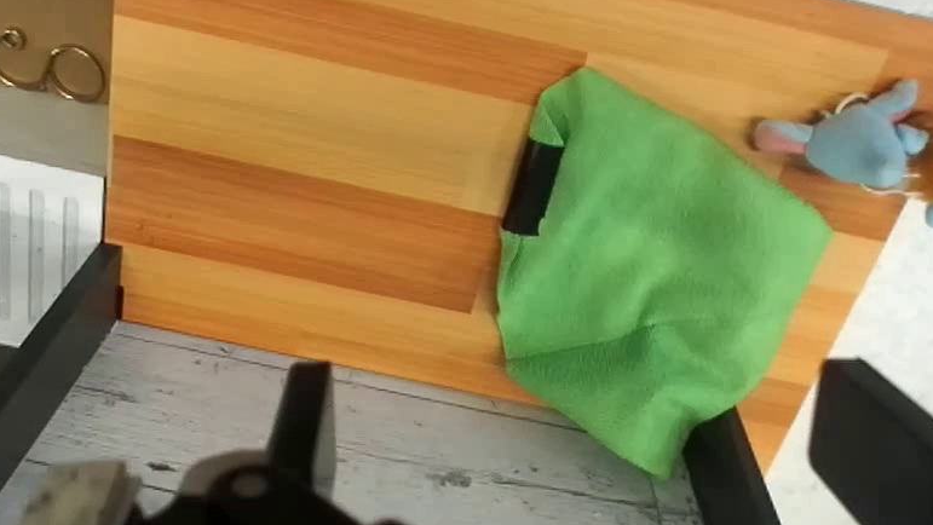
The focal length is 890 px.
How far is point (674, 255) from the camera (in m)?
0.509
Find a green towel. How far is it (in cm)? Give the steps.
Pixel: (651, 289)
Edge pixels: (553, 406), (710, 135)
Span in the image = √((710 - 553)² + (406 - 135)²) = 313 px
True span ≈ 17.9 cm
Depth = focal length · true span / span in the image = 890 · 17.9 / 313 = 50.9 cm
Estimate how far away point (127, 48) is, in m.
0.462
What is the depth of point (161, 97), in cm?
47.3
